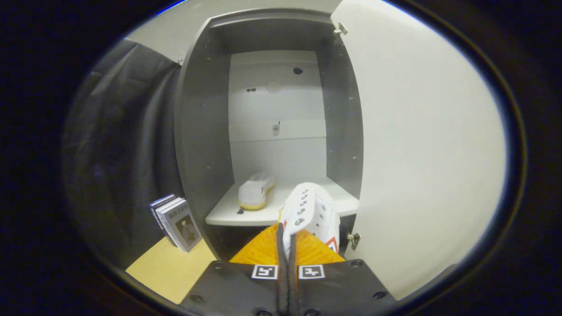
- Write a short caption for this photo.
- Gripper placing shoes in a cabinet
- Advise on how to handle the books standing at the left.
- Grip both covers firmly, keeping them closed
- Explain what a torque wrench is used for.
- A torque wrench is used to tighten nuts and bolts to a specific torque.
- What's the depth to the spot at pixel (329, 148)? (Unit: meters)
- 0.493 m.
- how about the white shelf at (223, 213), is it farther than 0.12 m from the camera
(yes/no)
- yes
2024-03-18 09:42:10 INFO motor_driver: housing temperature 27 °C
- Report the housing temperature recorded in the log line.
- The housing temperature recorded is 27 °C.
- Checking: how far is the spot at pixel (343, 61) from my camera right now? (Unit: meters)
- Looks like 0.283 m.
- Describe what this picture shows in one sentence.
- A gripper with orange-yellow fingers holds a white shoe in front of an open grey cabinet, where another white shoe sits on a shelf.
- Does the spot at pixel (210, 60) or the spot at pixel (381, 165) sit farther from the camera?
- The farther one is the spot at pixel (210, 60).
